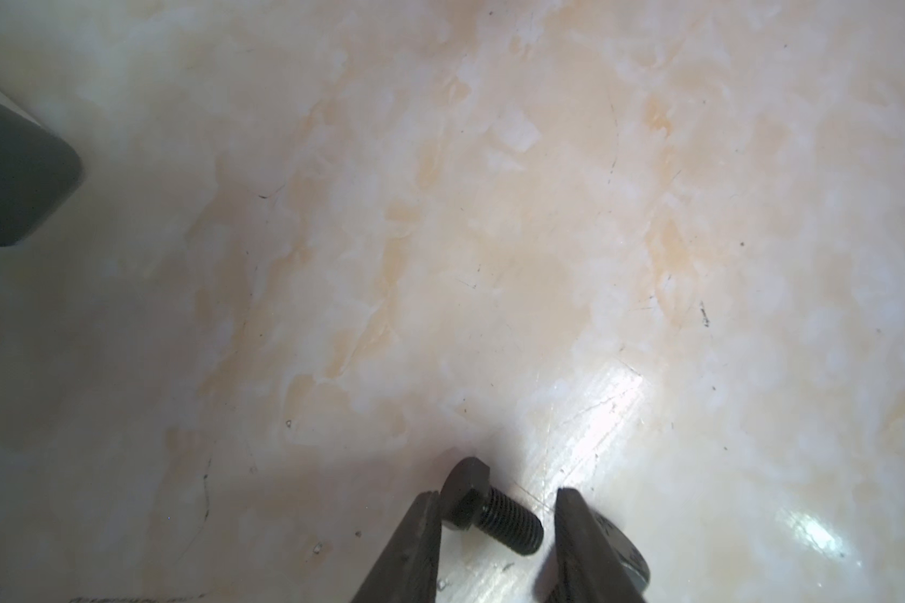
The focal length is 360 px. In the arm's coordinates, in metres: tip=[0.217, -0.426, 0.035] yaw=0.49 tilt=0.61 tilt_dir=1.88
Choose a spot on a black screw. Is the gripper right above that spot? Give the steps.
Black screw: at (472, 501)
Going straight down, the gripper lands at: (485, 503)
Gap right in the image: about -0.003 m
Gap up in the image: about 0.001 m
Image right, in the arm's axes = (cos(yaw), sin(yaw)) = (cos(0.49), sin(0.49)) = (0.882, 0.471)
Image up, in the arm's axes = (-sin(yaw), cos(yaw)) = (-0.471, 0.882)
Move = gap right * image right + gap up * image up = -0.003 * (0.882, 0.471) + 0.001 * (-0.471, 0.882) = (-0.003, -0.001) m
Goal = tip + move = (0.217, -0.426) + (-0.003, -0.001) = (0.214, -0.427) m
Length of the move = sqrt((-0.003)^2 + (-0.001)^2) = 0.003 m
Lined up (within 0.02 m)? 0.003 < 0.02, so yes
